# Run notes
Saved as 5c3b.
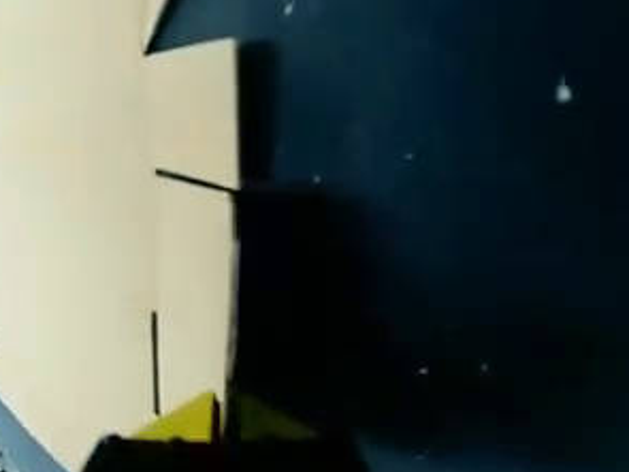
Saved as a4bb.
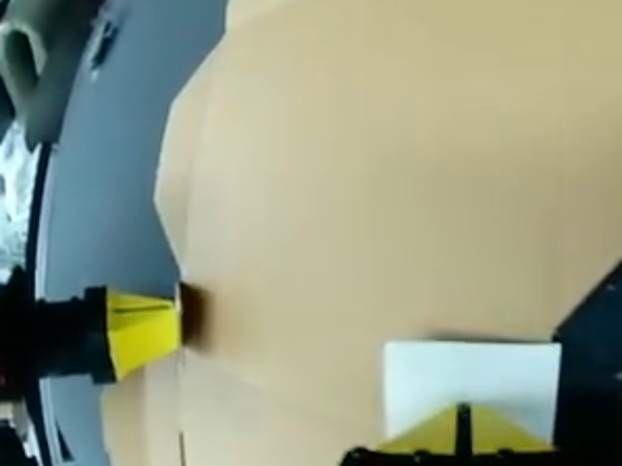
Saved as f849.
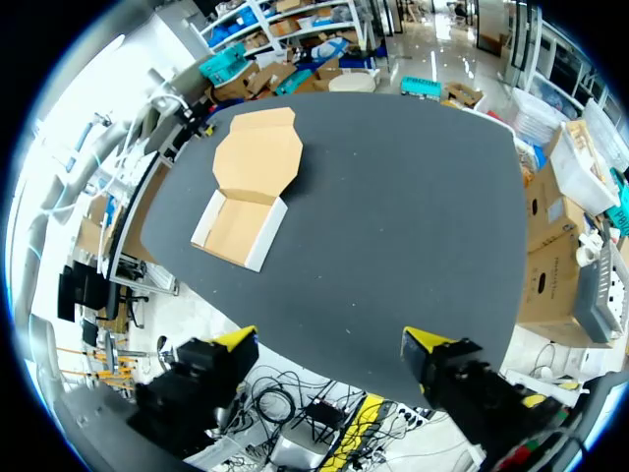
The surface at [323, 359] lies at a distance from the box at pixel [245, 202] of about 37.1 centimeters.
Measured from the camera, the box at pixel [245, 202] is 44.3 centimeters away.
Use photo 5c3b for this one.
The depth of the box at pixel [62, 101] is 15.1 centimeters.
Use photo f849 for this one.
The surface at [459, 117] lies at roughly 37.3 centimeters from the camera.
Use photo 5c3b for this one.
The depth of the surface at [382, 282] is 10.1 centimeters.
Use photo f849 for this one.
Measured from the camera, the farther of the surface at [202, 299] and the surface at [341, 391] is the surface at [202, 299].
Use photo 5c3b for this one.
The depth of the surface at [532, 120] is 7.9 centimeters.
